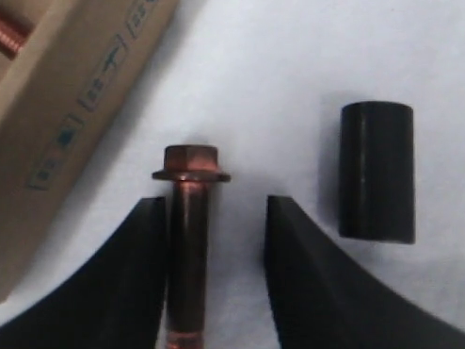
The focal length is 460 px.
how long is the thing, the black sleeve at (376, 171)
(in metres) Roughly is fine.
0.03 metres.
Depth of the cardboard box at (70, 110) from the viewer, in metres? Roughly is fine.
0.11 metres.
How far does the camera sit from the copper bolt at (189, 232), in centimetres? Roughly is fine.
11 centimetres.
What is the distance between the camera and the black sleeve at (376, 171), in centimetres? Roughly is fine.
12 centimetres.
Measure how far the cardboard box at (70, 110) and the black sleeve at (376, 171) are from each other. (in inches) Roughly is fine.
3 inches.
